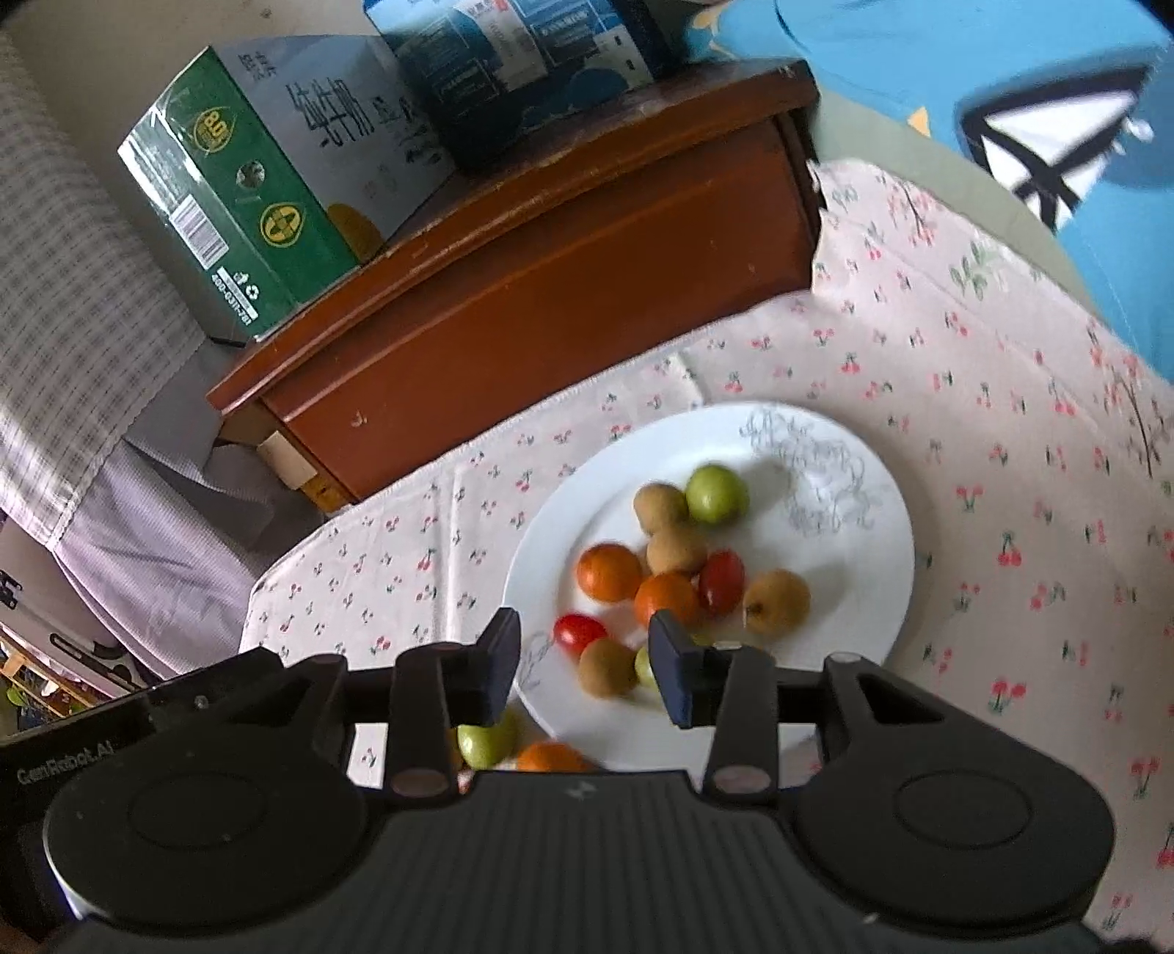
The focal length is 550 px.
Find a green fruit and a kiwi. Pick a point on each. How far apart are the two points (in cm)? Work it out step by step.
Green fruit: at (715, 492), depth ≈ 25.4 cm
Kiwi: at (605, 664), depth ≈ 22.2 cm
Offset in the image plane ≈ 9.0 cm
Depth offset = 25.4 − 22.2 = 3.2 cm
Straight-line distance = √(offset in the image plane² + depth offset²) = √(9.0² + 3.2²) = 9.6 cm
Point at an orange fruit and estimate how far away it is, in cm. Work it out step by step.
Pixel: (609, 571)
Edge pixels: (575, 572), (643, 572)
Size in the image = 643 − 575 = 68 px
Real size ≈ 3.2 cm
Depth = focal length × real size / size in the image = 550 × 3.2 / 68 = 25.9 cm
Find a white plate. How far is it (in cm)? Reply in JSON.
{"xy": [829, 514], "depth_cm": 24.0}
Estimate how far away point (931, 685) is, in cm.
17.2
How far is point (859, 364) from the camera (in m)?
0.297
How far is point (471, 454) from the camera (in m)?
0.419
